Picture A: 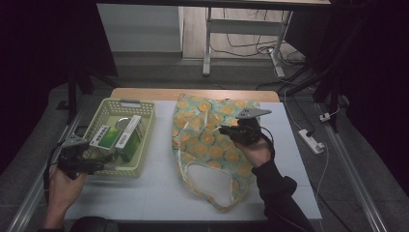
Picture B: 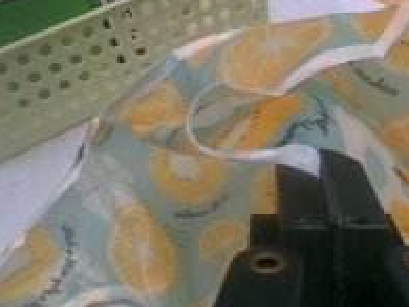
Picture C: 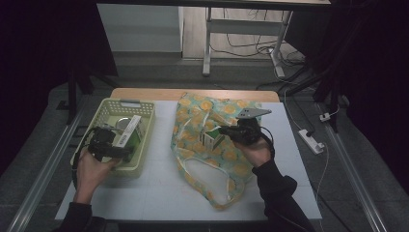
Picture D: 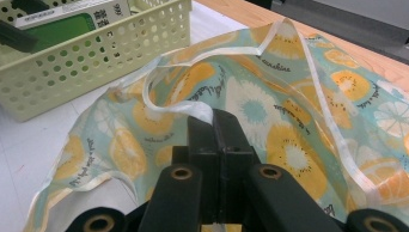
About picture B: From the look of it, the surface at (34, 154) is 361 mm from the camera.
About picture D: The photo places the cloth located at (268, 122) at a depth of 159 mm.
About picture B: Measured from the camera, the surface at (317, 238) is 79 mm away.
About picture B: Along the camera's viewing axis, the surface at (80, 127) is 371 mm out.
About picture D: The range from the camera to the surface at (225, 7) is 532 mm.
